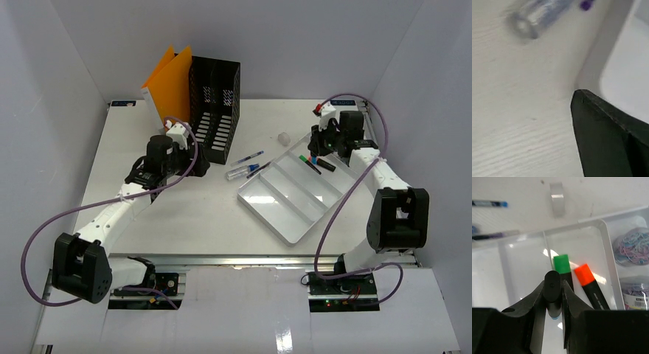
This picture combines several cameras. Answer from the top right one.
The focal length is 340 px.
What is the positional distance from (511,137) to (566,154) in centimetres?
5.7

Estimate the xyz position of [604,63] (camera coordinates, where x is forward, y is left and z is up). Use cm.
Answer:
(33.7, -4.1, 2.4)

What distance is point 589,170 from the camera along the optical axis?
0.434ft

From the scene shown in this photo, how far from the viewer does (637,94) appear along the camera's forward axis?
0.37 metres

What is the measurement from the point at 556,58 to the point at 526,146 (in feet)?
0.29

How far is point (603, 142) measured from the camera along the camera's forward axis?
0.12 m

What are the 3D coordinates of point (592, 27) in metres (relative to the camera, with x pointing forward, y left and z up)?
(0.348, -0.031, 0.061)

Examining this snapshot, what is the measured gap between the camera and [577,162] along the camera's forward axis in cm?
33.8

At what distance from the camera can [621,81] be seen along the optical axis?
0.36 m

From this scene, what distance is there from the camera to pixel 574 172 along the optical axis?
337 millimetres

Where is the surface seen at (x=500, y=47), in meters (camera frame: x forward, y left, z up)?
(0.307, 0.055, 0.038)

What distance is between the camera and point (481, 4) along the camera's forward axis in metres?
0.30

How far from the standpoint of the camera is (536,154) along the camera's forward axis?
1.053ft

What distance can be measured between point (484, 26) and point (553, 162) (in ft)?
0.47

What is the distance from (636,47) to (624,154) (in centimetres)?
28.2

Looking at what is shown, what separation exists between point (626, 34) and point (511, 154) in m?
0.17

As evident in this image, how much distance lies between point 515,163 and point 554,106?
0.06 m

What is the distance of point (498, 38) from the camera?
30.5 cm
